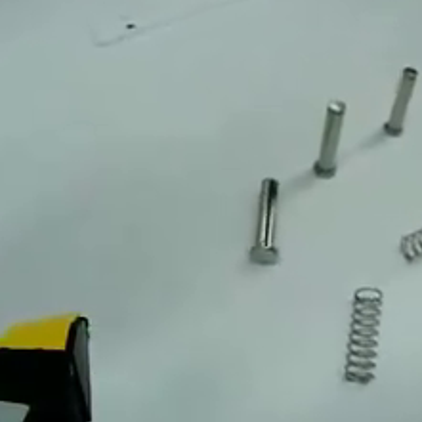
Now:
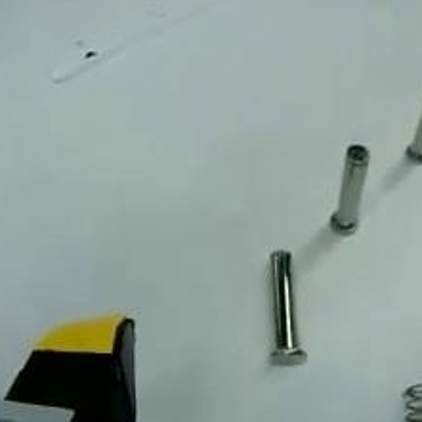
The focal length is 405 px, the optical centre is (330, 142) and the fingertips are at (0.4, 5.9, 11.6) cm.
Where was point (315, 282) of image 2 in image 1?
[295, 208]
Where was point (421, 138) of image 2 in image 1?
[396, 115]
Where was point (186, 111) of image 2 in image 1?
[207, 78]
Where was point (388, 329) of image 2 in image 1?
[348, 248]
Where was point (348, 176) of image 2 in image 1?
[328, 124]
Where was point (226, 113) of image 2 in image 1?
[240, 83]
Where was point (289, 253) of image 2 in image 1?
[277, 181]
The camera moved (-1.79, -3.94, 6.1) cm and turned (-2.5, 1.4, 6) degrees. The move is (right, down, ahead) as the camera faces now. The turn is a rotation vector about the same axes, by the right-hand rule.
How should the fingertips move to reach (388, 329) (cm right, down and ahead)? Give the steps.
In image 1: (348, 248)
Lens distortion: too large to triangulate
Estimated depth ≈ 18.6 cm
Right of the camera ≈ 2.9 cm
Down from the camera ≈ 9.4 cm
From the fingertips = (right, down, depth) - fingertips = (2.9, 9.4, 18.6) - (0.4, 5.9, 11.6) = (2.5, 3.5, 7.0) cm
Between the fingers? no
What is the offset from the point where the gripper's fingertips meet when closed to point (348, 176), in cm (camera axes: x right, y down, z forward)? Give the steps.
In image 1: (328, 124)
Lens distortion: small
Without the rotation = (328, 124) rotated by (2.5, -1.4, -6) degrees = (315, 107)
Parallax in y = 107 - 176 = -69 px
Pixels from centre = 107 - 142 = -35 px
Depth = (focal length × move down - pixels from centre × move ahead) / parallax = (405 × (-3.94) - (-35) × 6.1) / (-69) = (-1595.7 - (-213.5)) / (-69) = -1382.2 / (-69) = 20.0 cm
Right of the camera = (x - centre x) × depth / focal length = (348 - 330) × 20.0 / 405 = 0.9 cm
Down from the camera = (y - centre y) × depth / focal length = (176 - 142) × 20.0 / 405 = 1.7 cm
From the fingertips = (right, down, depth) - fingertips = (0.9, 1.7, 20.0) - (0.4, 5.9, 11.6) = (0.5, -4.2, 8.4) cm
Between the fingers? no
